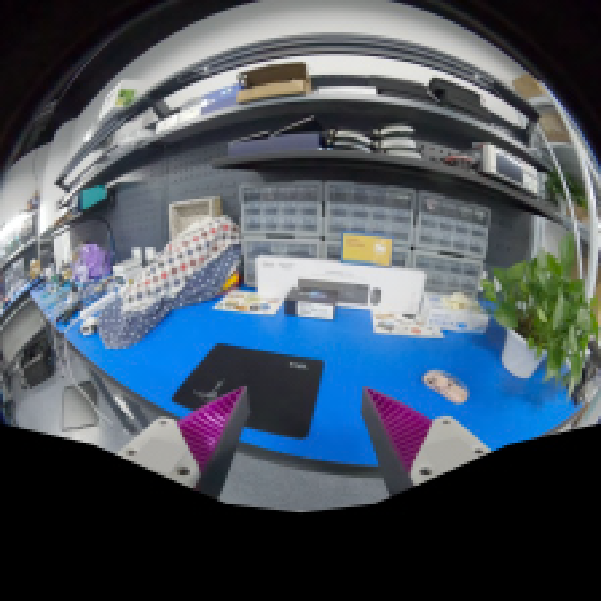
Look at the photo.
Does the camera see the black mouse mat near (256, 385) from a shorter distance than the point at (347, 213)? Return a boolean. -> true
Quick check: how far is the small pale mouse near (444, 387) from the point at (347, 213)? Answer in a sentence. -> The small pale mouse near (444, 387) and the point at (347, 213) are 55.5 cm apart.
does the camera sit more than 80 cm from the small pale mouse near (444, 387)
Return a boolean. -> false
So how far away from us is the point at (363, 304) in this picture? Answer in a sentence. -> Seen from the camera, the point at (363, 304) lies at a depth of 71.7 cm.
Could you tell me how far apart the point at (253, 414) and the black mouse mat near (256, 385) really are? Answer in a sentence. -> The straight-line distance between the point at (253, 414) and the black mouse mat near (256, 385) is 7.4 cm.
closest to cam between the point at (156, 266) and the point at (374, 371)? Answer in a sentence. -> Comparing the point at (156, 266) with the point at (374, 371), the nearer to the camera is the point at (374, 371).
